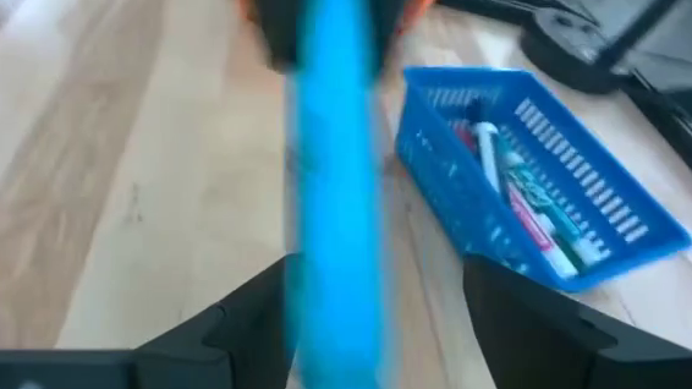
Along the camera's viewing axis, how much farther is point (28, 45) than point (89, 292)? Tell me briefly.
Estimated 0.078 m.
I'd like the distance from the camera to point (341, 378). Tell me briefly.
Roughly 0.060 m.
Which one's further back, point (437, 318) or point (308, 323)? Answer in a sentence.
Point (437, 318) is the farther one.
